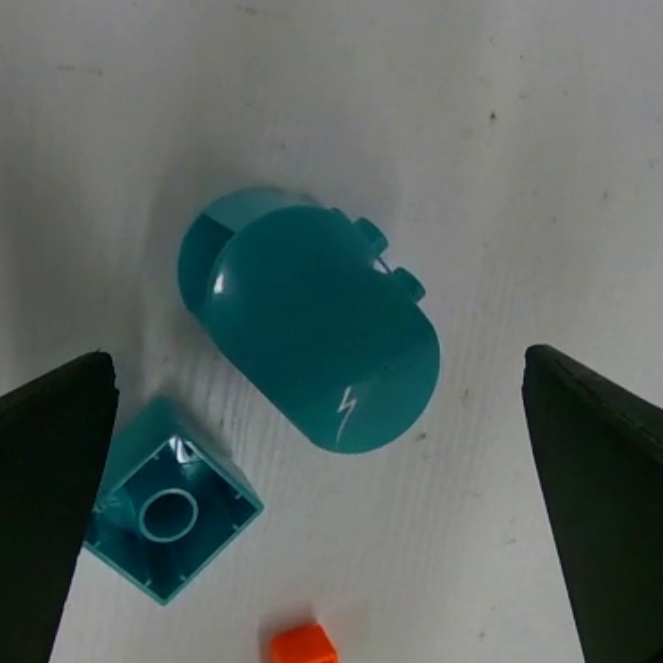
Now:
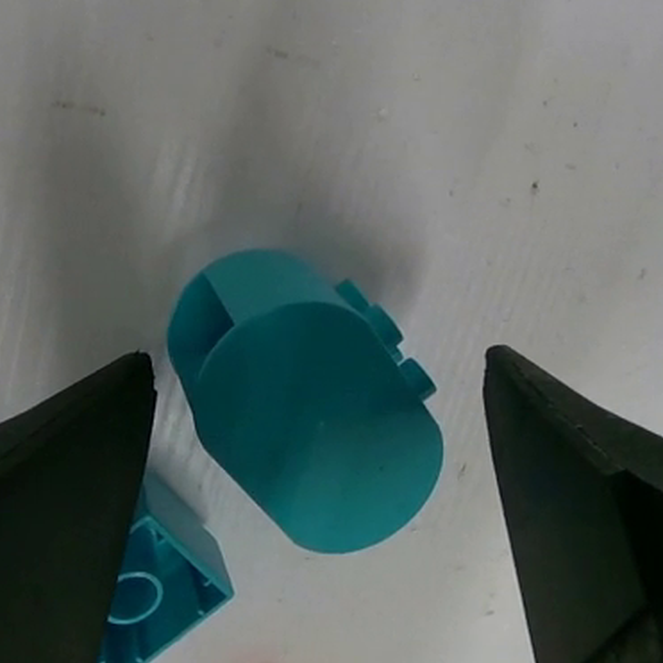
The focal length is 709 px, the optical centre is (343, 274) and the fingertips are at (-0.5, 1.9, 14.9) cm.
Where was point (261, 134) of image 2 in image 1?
[240, 84]
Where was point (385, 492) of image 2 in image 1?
[390, 390]
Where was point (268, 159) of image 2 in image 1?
[249, 106]
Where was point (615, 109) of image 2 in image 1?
[555, 41]
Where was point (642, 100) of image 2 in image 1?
[578, 32]
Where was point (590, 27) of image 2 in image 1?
out of view
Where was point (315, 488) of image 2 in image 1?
[327, 390]
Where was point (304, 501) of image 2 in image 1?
[318, 403]
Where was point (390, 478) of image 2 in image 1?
[394, 376]
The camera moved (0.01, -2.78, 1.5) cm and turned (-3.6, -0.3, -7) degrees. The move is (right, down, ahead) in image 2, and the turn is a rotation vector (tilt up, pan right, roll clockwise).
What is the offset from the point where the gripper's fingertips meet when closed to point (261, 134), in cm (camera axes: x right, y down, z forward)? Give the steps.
Same point in image 1: (240, 84)
Lens distortion: small
Without the rotation = (240, 84) rotated by (3.6, 0.3, 7) degrees = (269, 24)
Disparity in y = 24 - 134 = -110 px
Pixels from centre = 24 - 274 = -250 px
Depth = (focal length × move down - pixels from centre × move ahead) / disparity = (709 × (-2.78) - (-250) × 1.5) / (-110) = (-1971.02 - (-375)) / (-110) = -1596.02 / (-110) = 14.5 cm
Right of the camera = (x - centre x) × depth / focal length = (261 - 343) × 14.5 / 709 = -1.7 cm
Down from the camera = (y - centre y) × depth / focal length = (134 - 274) × 14.5 / 709 = -2.9 cm
Offset = (right, down, depth) - fingertips = (-1.7, -2.9, 14.5) - (-0.5, 1.9, 14.9) = (-1.2, -4.8, -0.4) cm
Would closing now pinch that exact spot? no
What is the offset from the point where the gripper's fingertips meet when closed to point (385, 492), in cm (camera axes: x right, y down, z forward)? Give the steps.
Same point in image 1: (390, 390)
Lens distortion: small
Without the rotation = (390, 390) rotated by (3.6, 0.3, 7) degrees = (382, 350)
Disparity in y = 350 - 492 = -142 px
Pixels from centre = 350 - 274 = 76 px
Depth = (focal length × move down - pixels from centre × move ahead) / disparity = (709 × (-2.78) - 76 × 1.5) / (-142) = (-1971.02 - 114) / (-142) = -2085.02 / (-142) = 14.7 cm
Right of the camera = (x - centre x) × depth / focal length = (385 - 343) × 14.7 / 709 = 0.9 cm
Down from the camera = (y - centre y) × depth / focal length = (492 - 274) × 14.7 / 709 = 4.5 cm
Offset = (right, down, depth) - fingertips = (0.9, 4.5, 14.7) - (-0.5, 1.9, 14.9) = (1.4, 2.6, -0.2) cm
Would closing now pinch that exact spot? maybe
